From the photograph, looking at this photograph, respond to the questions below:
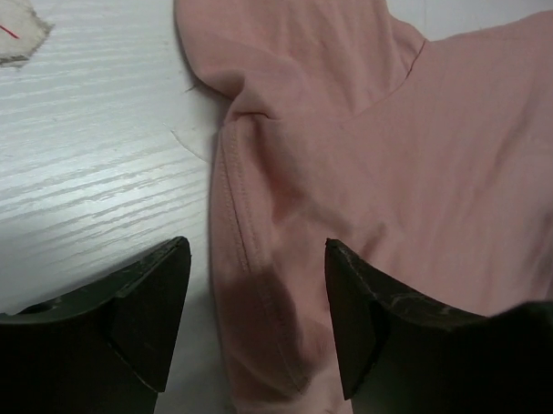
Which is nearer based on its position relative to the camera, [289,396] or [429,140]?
[289,396]

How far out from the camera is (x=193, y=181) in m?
0.157

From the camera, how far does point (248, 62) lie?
0.163 m

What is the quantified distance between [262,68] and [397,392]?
0.142 m

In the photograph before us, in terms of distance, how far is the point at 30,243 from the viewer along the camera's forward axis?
0.121 metres

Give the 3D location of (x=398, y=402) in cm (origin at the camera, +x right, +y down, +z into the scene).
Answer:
(2.3, 3.7, 6.8)

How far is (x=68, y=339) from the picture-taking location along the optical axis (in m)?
0.059

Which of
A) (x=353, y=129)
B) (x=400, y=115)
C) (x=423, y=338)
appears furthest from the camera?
(x=400, y=115)

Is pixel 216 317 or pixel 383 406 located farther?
pixel 216 317

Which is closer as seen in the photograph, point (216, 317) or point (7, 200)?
point (7, 200)

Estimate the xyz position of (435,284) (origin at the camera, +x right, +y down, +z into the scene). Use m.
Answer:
(0.111, 0.054, 0.251)

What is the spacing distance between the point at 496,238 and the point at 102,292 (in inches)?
12.68

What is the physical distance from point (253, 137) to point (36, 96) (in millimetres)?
82

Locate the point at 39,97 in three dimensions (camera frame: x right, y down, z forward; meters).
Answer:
(-0.086, -0.040, 0.127)

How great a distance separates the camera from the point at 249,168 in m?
0.155

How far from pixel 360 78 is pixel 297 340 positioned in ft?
0.501

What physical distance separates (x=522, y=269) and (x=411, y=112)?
0.197 metres

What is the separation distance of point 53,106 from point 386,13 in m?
0.184

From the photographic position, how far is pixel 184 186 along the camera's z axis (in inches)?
6.10

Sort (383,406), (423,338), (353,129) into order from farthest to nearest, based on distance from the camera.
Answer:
(353,129)
(383,406)
(423,338)

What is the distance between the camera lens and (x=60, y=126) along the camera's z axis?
0.426ft

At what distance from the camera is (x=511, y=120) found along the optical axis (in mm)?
354

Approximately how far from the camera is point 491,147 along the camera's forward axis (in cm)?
32.4
